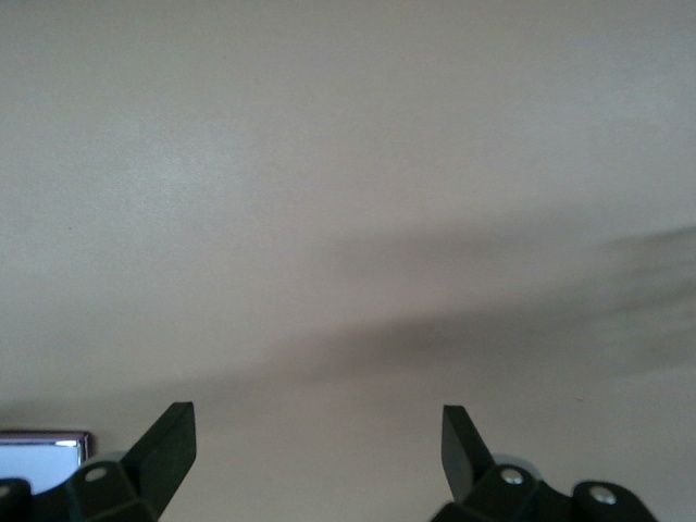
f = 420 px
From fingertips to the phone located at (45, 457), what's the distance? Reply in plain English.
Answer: Measured at the fingertips, my distance to the phone located at (45, 457) is 27.2 cm.
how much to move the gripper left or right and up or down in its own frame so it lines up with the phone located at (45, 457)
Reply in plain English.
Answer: The in-plane displacement from the gripper axis to the phone located at (45, 457) amounts to 21.3 cm to the left and 10.0 cm down.
